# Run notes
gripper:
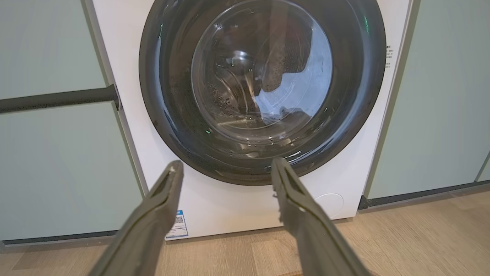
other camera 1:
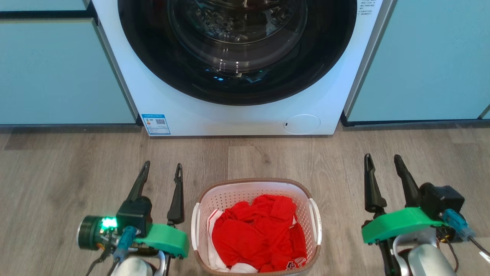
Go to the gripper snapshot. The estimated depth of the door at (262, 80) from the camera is 50.0 centimeters.
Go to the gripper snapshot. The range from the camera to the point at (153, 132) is 49.1 centimeters.
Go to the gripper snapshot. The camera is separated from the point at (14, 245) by 67.9 centimeters.
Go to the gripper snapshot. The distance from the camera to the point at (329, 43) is 45.9 centimeters.
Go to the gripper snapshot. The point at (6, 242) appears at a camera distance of 62.0 centimeters.
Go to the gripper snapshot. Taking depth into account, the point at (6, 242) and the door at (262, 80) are 90.2 centimeters apart.
